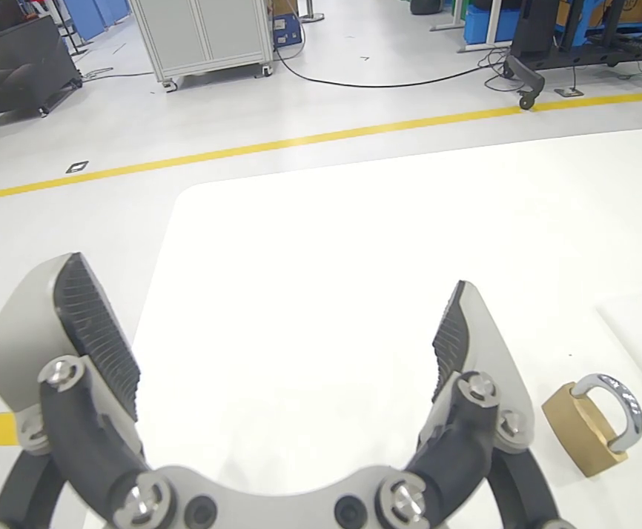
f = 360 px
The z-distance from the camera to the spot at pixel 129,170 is 1988 millimeters.
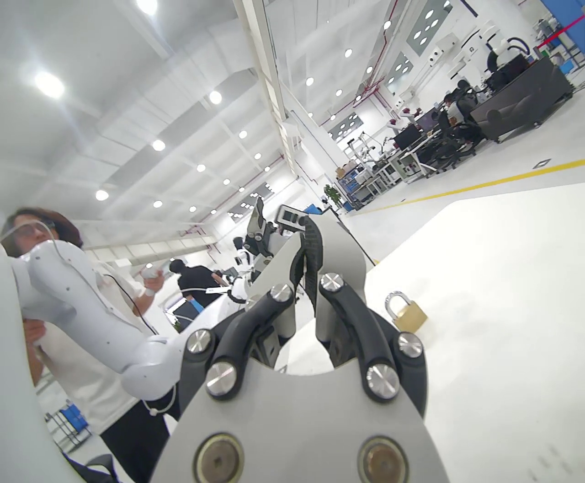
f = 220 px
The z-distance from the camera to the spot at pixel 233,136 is 4674 millimeters.
